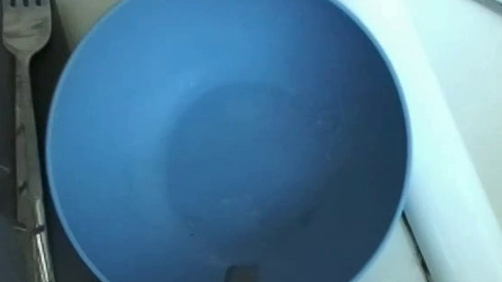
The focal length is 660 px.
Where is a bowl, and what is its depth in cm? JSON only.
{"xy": [228, 146], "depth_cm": 36.9}
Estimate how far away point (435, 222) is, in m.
0.35
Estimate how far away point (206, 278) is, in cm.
34.6
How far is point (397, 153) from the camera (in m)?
0.31
